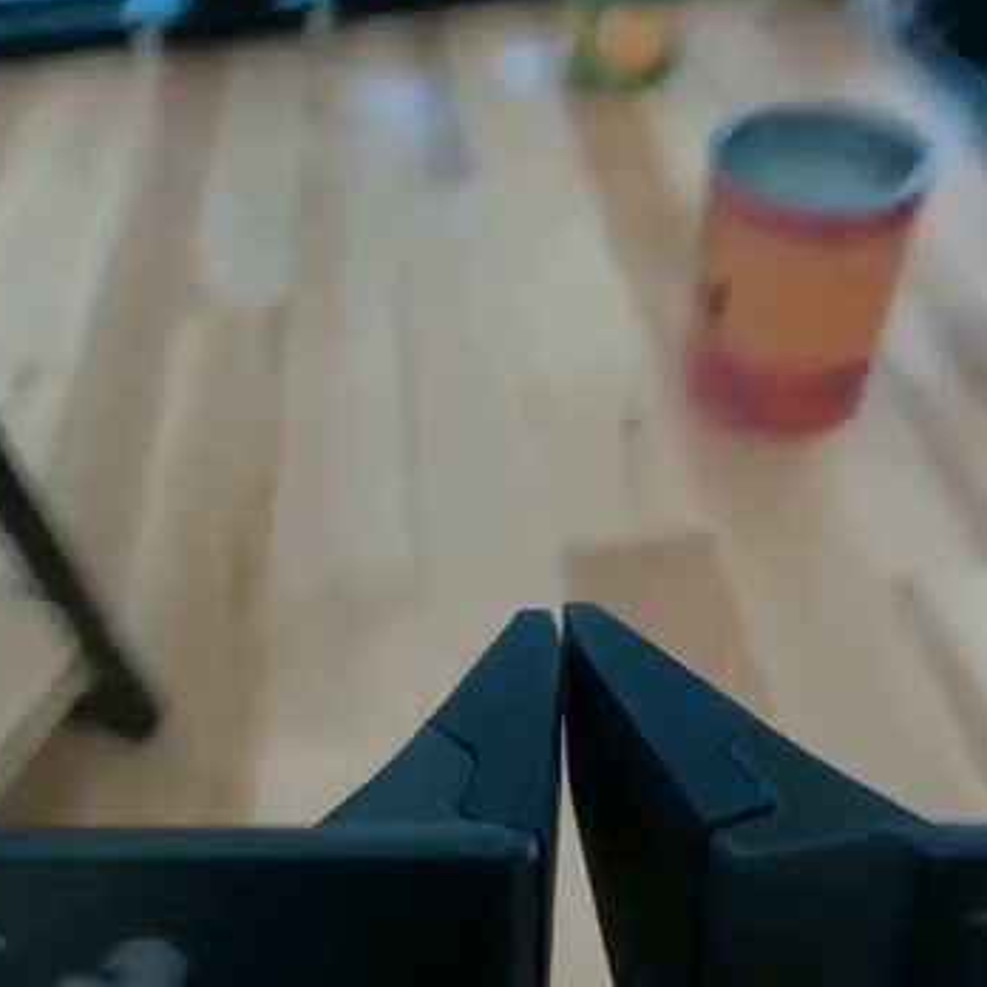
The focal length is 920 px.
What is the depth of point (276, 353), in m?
0.358
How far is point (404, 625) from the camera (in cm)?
26.9
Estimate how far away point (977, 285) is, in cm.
35.6
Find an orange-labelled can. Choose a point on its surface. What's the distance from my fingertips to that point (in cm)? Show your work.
Where the fingertips would meet: pixel (553, 647), depth ≈ 11.0 cm
Orange-labelled can: pixel (821, 165), depth ≈ 27.3 cm
Ahead = object depth - fingertip depth = 27.3 - 11.0 = 16.3 cm
Right of the fingertips ≈ 9.5 cm
Down from the fingertips ≈ -11.5 cm
Distance = √(ahead² + right² + down²) = √(16.3² + 9.5² + (-11.5)²) = 22.1 cm
